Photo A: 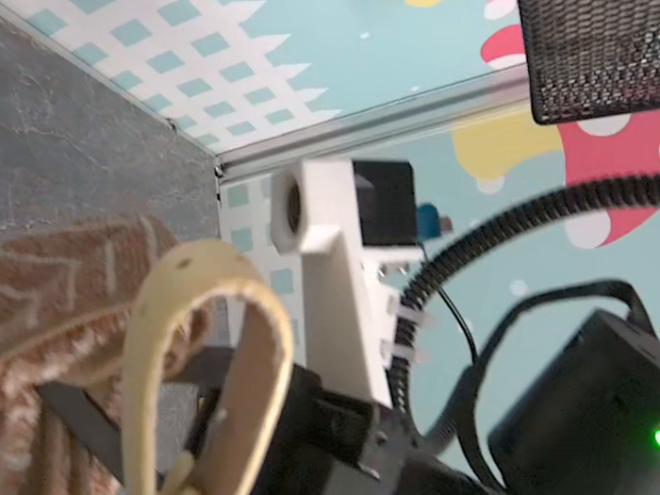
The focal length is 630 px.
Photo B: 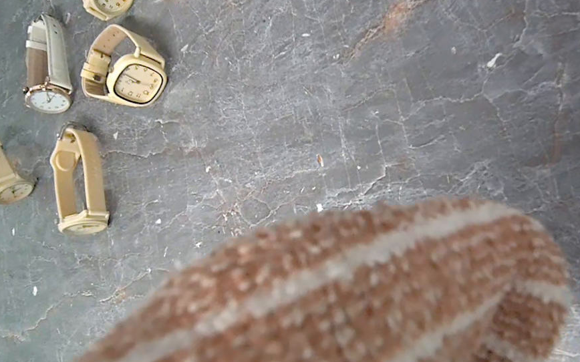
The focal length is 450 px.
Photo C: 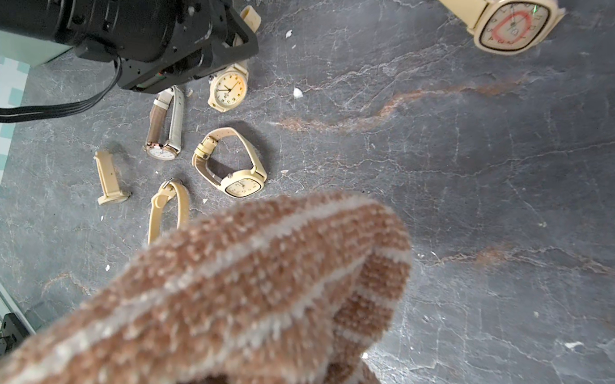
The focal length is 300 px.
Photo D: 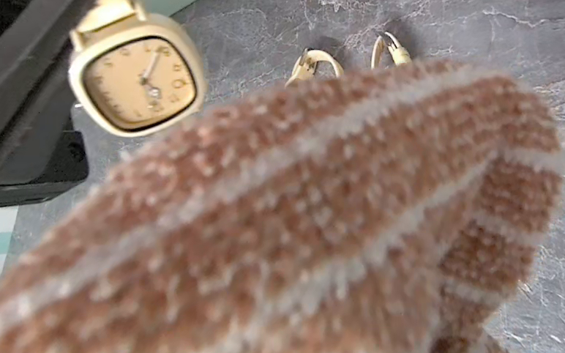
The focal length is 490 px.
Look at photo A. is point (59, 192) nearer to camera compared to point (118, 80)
yep
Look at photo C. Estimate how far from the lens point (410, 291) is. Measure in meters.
Along the camera's viewing axis, point (410, 291) is 0.224 m out.
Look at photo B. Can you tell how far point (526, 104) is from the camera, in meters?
Point (526, 104) sits 0.196 m from the camera.
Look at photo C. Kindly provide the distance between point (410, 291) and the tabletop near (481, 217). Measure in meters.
The actual distance between point (410, 291) and the tabletop near (481, 217) is close to 0.063 m.
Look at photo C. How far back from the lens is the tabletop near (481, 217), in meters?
The tabletop near (481, 217) is at a depth of 0.216 m.
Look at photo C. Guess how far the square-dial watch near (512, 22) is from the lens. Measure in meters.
In camera coordinates, the square-dial watch near (512, 22) has a depth of 0.209 m.
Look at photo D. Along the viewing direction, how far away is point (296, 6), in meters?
The camera depth at point (296, 6) is 0.375 m.
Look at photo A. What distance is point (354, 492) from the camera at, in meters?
From the look of it, point (354, 492) is 0.186 m from the camera.
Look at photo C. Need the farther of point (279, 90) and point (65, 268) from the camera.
Seen from the camera, of point (279, 90) and point (65, 268) the further one is point (65, 268).
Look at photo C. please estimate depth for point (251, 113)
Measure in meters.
From the look of it, point (251, 113) is 0.282 m from the camera.
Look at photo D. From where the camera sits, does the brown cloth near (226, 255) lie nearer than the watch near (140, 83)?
yep
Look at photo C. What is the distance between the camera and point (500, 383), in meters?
Point (500, 383) is at a depth of 0.204 m.
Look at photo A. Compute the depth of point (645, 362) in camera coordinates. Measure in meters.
The depth of point (645, 362) is 0.222 m.
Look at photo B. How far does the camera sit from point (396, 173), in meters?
The distance between the lens and point (396, 173) is 0.230 m.
